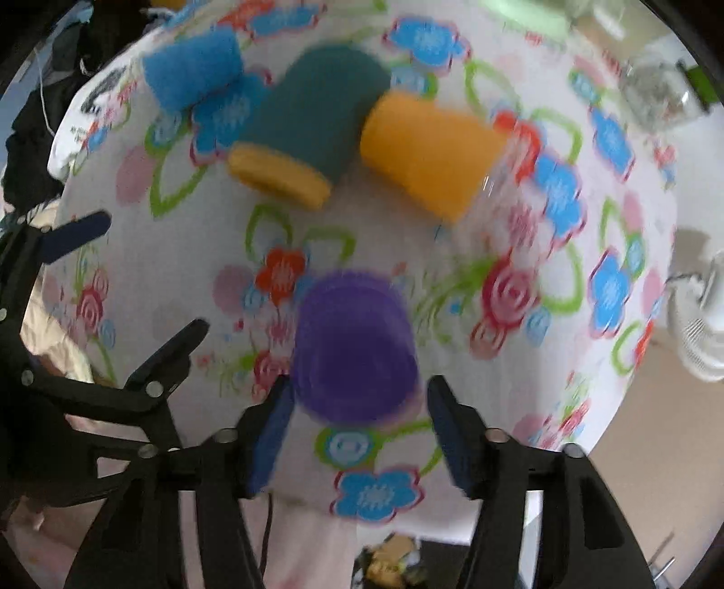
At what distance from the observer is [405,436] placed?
204 mm

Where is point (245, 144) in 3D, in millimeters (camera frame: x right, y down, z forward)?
(-61, -87, 120)

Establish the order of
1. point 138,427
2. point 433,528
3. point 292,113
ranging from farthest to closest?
point 433,528, point 292,113, point 138,427

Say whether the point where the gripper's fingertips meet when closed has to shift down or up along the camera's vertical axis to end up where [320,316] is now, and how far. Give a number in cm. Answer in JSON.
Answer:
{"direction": "up", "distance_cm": 3.4}

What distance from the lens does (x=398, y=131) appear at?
123 mm

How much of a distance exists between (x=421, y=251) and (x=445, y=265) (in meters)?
0.019

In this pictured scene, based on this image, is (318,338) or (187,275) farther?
(187,275)

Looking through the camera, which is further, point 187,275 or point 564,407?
point 564,407

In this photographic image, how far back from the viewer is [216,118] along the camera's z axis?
163 mm

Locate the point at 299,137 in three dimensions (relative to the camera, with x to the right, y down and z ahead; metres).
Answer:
(-0.031, -0.087, 0.120)

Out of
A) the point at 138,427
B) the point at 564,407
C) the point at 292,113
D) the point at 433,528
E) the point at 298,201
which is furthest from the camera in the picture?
the point at 433,528

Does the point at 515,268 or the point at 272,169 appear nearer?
the point at 272,169

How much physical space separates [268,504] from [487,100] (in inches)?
16.23

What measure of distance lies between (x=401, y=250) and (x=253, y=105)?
164 millimetres

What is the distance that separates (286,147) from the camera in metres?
0.119

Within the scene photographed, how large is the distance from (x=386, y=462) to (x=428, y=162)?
0.220 m

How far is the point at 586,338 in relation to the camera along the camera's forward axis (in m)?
0.195

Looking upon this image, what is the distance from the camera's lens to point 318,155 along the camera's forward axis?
0.127 metres

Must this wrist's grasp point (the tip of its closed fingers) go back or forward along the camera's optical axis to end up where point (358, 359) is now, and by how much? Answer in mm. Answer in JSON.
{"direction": "back", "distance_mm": 29}

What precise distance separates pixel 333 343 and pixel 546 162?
0.226 m

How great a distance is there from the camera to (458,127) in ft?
0.368

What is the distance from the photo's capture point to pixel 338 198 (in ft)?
0.580

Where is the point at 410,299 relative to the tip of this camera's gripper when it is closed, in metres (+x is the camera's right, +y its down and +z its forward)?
(0.033, -0.043, 0.058)

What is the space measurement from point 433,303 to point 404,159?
9.8 cm

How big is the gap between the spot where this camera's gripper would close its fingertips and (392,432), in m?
0.099

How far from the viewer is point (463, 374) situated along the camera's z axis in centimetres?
19.7

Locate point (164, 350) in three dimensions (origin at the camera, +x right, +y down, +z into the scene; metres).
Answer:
(-0.084, 0.018, 0.097)
